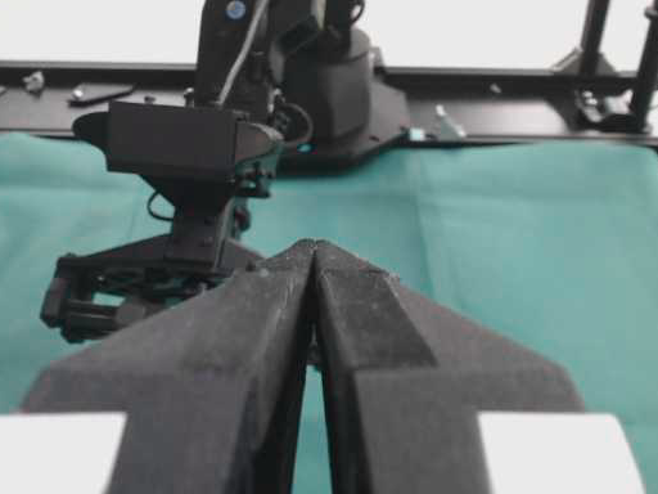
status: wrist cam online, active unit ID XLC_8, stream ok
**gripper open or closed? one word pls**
Closed

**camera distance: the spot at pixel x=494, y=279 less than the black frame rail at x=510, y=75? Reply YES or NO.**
YES

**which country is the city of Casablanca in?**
Casablanca is in Morocco.

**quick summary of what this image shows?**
A wrist-camera view of dark gripper fingers over a green cloth, with a black robot arm and a black rail behind it.

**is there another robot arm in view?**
Yes, at upper left.

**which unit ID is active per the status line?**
The active unit ID is XLC_8.

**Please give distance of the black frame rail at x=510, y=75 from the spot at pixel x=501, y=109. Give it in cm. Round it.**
6 cm

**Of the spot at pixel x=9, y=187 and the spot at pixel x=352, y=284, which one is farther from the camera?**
the spot at pixel x=9, y=187

